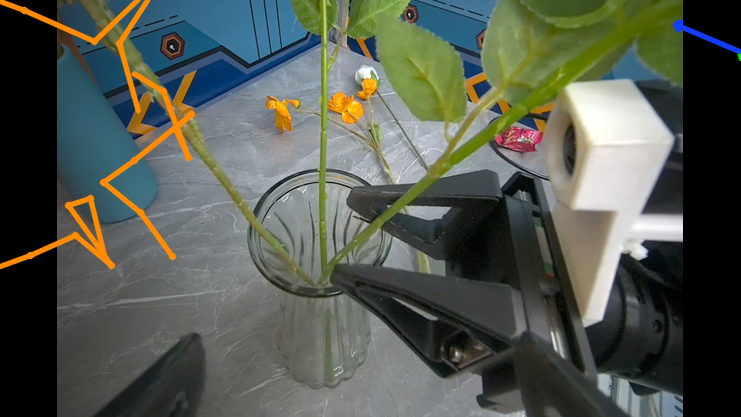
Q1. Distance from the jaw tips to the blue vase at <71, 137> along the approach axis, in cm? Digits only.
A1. 27.8

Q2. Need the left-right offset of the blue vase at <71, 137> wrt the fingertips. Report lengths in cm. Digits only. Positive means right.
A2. -32.1

